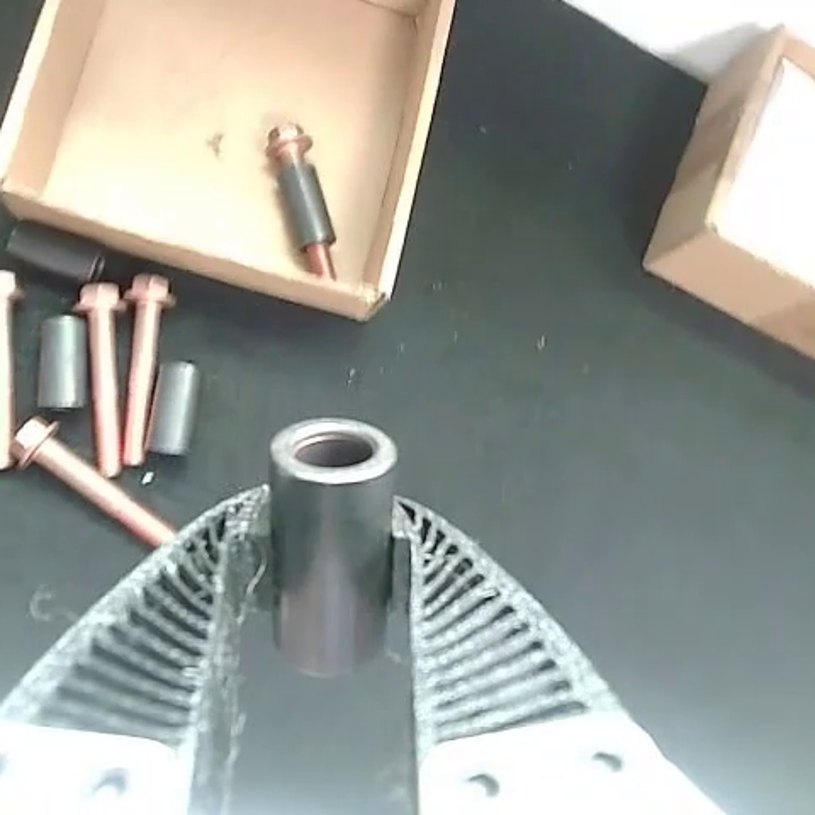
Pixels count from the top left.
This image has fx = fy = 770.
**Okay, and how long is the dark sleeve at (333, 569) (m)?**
The estimated length of the dark sleeve at (333, 569) is 0.042 m.

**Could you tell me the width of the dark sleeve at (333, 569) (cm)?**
The span of the dark sleeve at (333, 569) from edge to edge is 1.9 cm.

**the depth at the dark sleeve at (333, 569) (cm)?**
Along the camera's viewing axis, the dark sleeve at (333, 569) is 11.7 cm out.

